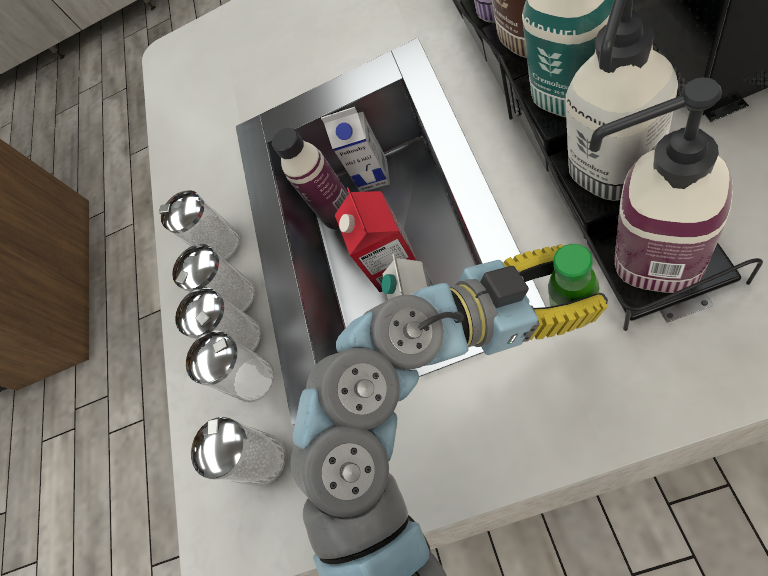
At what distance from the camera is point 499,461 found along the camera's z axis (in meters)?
0.71

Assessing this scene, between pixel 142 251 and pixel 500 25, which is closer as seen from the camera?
pixel 500 25

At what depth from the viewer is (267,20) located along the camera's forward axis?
4.076 feet

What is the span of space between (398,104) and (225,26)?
49.3cm

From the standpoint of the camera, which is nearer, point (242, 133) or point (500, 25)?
point (500, 25)

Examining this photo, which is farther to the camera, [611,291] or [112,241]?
[112,241]

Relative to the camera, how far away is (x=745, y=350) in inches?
26.35

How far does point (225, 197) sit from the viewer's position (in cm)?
105.6

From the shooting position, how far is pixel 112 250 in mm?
2423

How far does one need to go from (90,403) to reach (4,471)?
0.42 m

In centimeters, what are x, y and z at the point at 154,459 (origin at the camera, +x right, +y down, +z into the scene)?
(-79.8, 59.7, 192.3)

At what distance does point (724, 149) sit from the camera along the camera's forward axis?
781mm

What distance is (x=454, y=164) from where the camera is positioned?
0.91m

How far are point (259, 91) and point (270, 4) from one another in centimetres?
26.4

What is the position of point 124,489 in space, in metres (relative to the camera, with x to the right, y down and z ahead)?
(-0.898, 0.697, 1.912)

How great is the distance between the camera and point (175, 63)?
1.29 m

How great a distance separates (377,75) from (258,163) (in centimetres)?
28.3

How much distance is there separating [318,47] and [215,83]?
246 mm

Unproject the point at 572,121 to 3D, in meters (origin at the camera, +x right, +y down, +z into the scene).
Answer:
(0.226, -0.200, 0.663)

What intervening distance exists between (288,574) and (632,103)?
2.340ft

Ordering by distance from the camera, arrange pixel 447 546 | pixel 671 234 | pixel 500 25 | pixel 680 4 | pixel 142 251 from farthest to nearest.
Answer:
pixel 142 251 → pixel 447 546 → pixel 500 25 → pixel 680 4 → pixel 671 234

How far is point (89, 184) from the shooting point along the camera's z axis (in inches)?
104.85

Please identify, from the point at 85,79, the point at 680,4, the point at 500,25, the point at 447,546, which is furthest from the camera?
the point at 85,79
